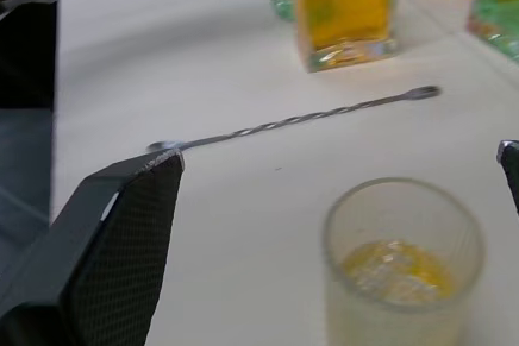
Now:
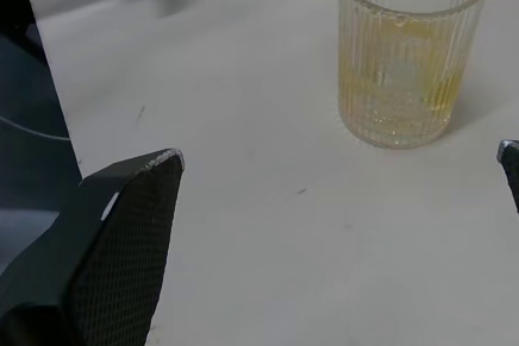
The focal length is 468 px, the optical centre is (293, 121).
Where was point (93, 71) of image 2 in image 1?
hidden
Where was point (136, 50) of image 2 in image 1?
hidden
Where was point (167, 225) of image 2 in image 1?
on the gripper
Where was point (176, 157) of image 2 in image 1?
on the gripper
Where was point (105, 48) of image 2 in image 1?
hidden
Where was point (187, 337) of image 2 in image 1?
out of view
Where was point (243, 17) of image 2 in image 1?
[250, 195]
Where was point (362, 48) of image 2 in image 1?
[344, 307]
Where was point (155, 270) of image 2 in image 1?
on the gripper
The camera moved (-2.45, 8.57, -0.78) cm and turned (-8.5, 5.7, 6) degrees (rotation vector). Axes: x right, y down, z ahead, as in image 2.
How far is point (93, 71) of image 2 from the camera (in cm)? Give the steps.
Match in image 1: hidden, so can't triangulate
Depth by eye ≈ 31.8 cm
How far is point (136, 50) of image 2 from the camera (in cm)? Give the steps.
Match in image 1: hidden, so can't triangulate
Depth by eye ≈ 33.0 cm
